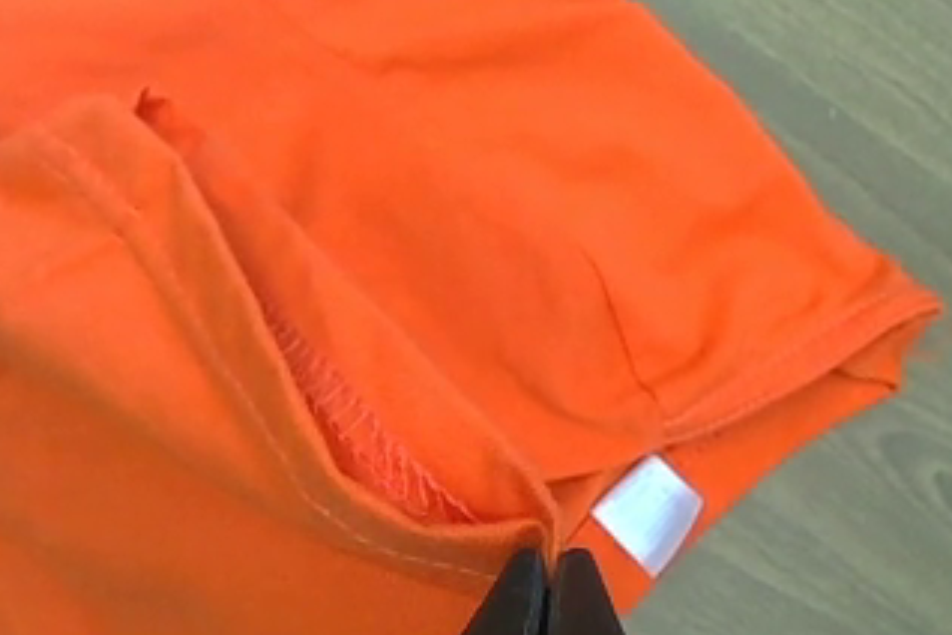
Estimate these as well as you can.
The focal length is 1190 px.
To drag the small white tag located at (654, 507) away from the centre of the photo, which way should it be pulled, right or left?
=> right
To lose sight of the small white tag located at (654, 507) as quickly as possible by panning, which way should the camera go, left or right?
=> left
